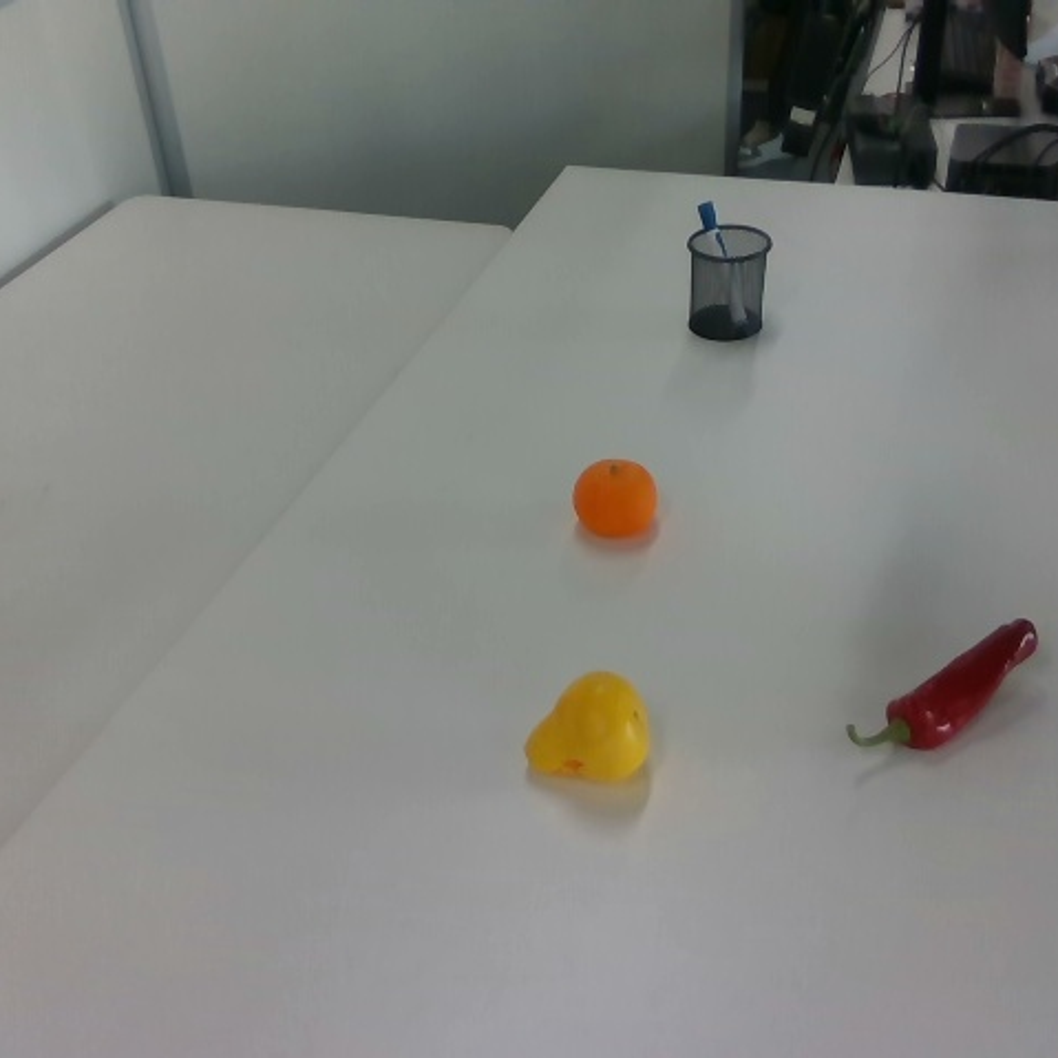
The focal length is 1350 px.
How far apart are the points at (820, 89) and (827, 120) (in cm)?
13.0
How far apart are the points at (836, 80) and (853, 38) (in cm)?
3.1
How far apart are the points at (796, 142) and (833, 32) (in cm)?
8.7
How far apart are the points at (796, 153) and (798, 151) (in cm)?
0.2
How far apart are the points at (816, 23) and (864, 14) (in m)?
0.082
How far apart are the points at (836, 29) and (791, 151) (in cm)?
9.9
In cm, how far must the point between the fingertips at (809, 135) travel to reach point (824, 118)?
4.4
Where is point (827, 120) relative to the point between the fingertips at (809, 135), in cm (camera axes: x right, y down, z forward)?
2.2, -2.2, 3.2
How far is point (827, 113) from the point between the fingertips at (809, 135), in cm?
4.4
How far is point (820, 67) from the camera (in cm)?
94.7
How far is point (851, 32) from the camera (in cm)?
97.2
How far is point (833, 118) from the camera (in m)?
1.074
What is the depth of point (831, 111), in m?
1.072
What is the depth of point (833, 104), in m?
1.069
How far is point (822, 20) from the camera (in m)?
0.936
